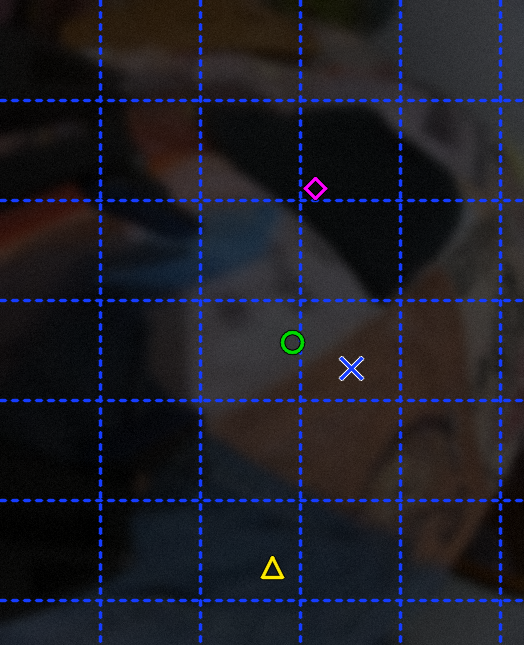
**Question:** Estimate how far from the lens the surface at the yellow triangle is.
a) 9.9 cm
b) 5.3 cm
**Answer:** a

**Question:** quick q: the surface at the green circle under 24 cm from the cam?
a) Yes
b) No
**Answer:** a

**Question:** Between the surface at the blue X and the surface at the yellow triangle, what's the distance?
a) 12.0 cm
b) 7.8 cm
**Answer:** a

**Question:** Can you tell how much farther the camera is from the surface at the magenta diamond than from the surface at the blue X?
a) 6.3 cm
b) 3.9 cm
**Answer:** b

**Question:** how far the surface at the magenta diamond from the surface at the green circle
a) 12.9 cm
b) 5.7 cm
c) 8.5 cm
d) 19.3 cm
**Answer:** a

